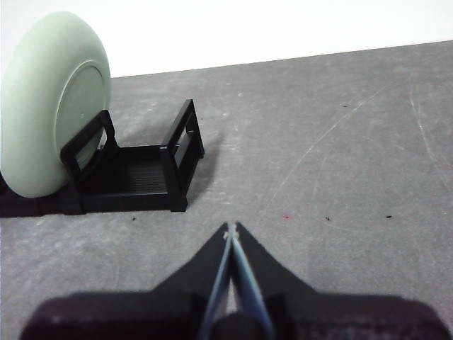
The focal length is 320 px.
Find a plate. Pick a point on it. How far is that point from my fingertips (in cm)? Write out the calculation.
Where the fingertips would meet: at (231, 230), depth ≈ 13.4 cm
Plate: at (55, 84), depth ≈ 28.5 cm
Forward = object depth − fingertip depth = 28.5 − 13.4 = 15.1 cm
Right of the fingertips ≈ -15.7 cm
Down from the fingertips ≈ -10.1 cm
Total distance = √(forward² + right² + down²) = √(15.1² + (-15.7)² + (-10.1)²) = 24.0 cm
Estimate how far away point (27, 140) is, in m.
0.277
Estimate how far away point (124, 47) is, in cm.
76.7
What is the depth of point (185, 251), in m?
0.292
